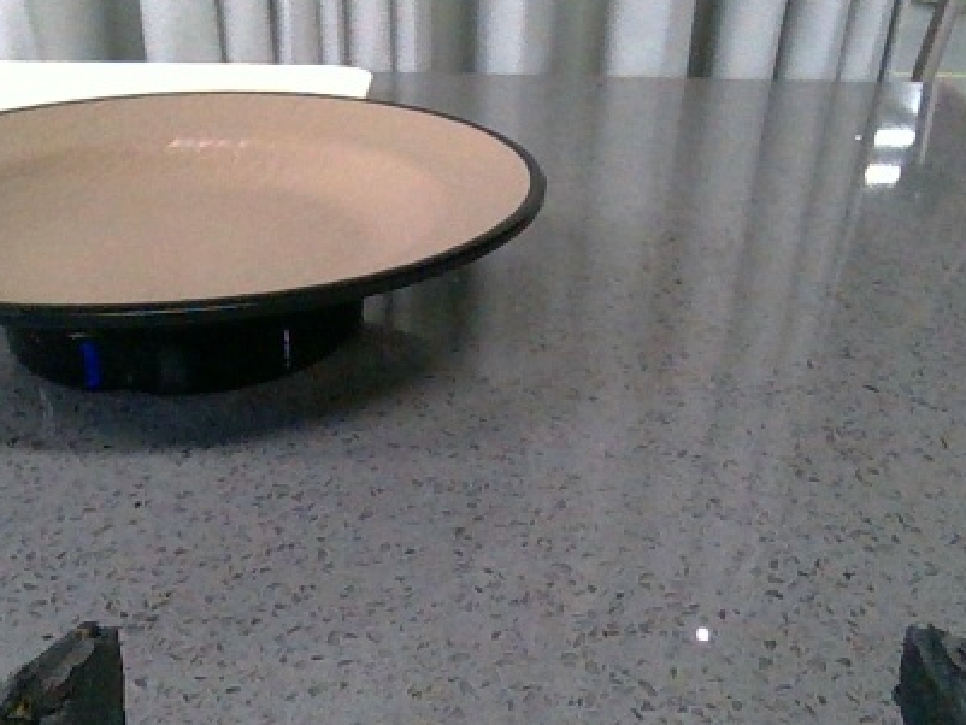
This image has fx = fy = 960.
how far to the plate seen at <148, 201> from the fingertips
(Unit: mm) 290 mm
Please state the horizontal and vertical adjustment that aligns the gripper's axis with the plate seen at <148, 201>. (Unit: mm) 105 mm to the left, 29 mm down
